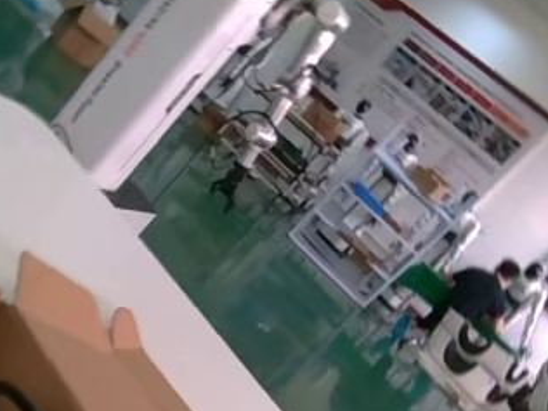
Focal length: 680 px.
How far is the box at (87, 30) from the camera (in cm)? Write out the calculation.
True span ≈ 39.1 cm
Endpoints: (68, 54), (100, 15)
Span in the image = √((100 - 68)² + (54 - 15)²) = 50 px
Depth = focal length × true span / span in the image = 680 × 39.1 / 50 = 531.8 cm
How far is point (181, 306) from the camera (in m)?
0.774
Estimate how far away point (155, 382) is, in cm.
56.9
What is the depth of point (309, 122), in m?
6.374
